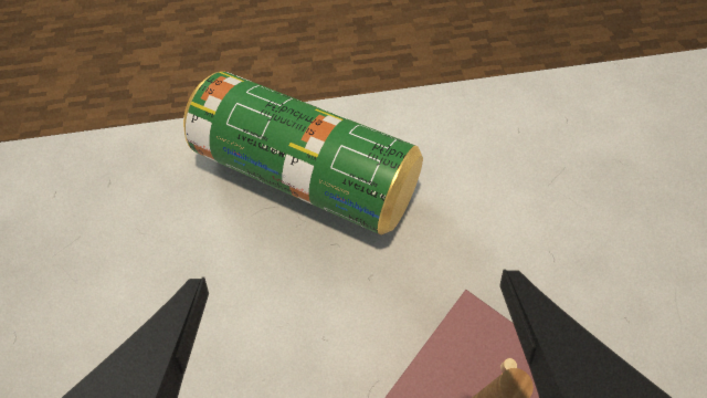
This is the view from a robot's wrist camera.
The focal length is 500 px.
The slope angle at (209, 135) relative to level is 57 degrees.
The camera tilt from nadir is 29 degrees.
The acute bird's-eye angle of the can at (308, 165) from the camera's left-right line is 27 degrees.
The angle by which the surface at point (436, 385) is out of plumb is 90 degrees.
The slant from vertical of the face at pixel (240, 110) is 78 degrees.
